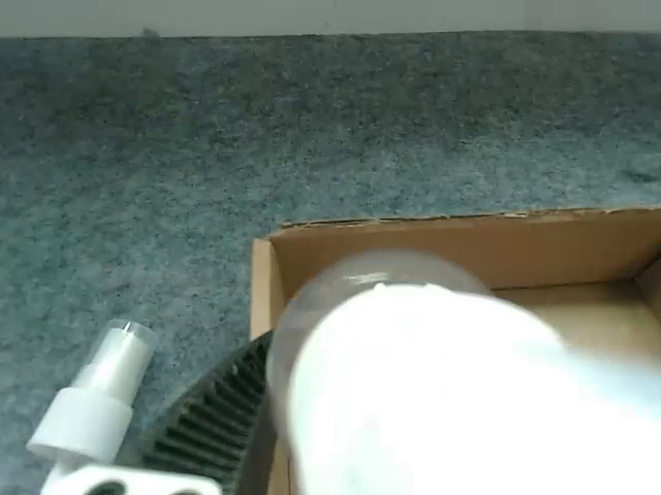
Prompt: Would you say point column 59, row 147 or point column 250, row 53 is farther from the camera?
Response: Point column 250, row 53

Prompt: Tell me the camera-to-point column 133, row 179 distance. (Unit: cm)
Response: 21.0 cm

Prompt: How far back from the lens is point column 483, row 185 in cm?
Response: 22.1 cm

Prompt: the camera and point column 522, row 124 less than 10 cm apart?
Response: No

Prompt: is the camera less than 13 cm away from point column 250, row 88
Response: No

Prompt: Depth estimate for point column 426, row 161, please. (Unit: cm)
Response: 22.7 cm

